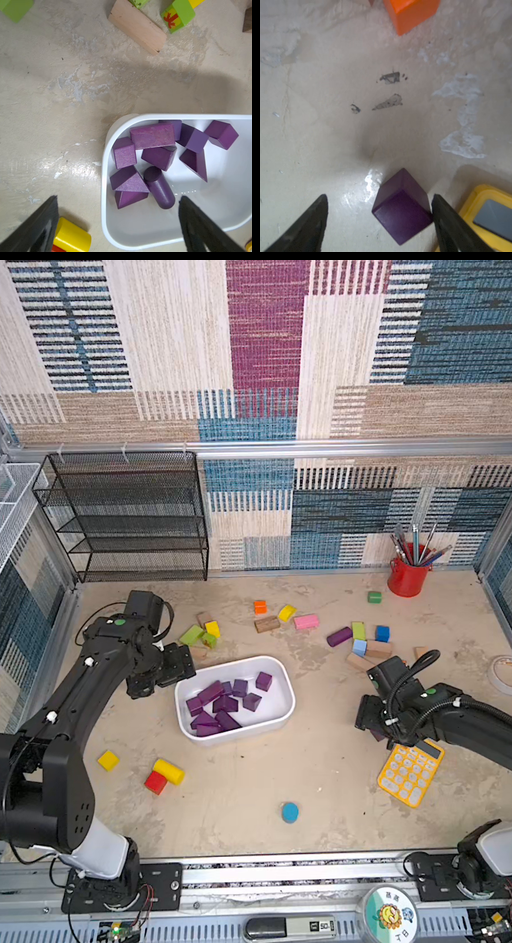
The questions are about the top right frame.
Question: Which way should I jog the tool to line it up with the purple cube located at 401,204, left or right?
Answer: Right.

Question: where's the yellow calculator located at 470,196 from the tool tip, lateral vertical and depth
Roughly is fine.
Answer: Right: 64 millimeters, then up: 0 millimeters, then forward: 7 millimeters.

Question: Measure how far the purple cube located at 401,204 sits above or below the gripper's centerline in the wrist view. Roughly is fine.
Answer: Up: 3 millimeters.

